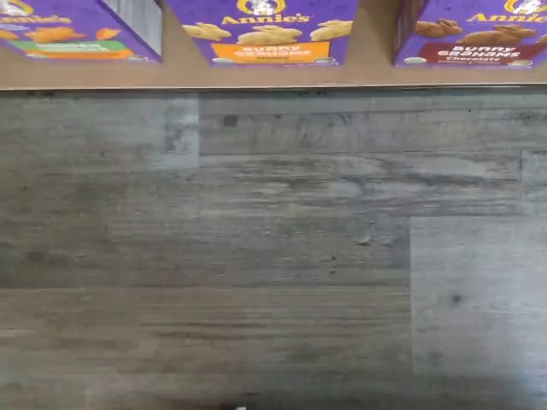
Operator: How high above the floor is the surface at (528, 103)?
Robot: 0 millimeters.
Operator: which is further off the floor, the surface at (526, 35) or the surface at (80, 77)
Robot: The surface at (526, 35).
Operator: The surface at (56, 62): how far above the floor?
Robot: 78 millimeters.
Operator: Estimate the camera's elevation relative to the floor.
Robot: 608 millimeters.
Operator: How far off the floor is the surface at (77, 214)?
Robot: 0 millimeters.
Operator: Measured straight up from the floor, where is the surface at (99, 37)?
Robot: 162 millimeters.
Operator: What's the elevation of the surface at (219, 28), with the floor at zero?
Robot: 192 millimeters.
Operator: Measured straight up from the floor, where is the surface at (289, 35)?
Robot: 176 millimeters.
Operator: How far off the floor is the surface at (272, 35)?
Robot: 178 millimeters.
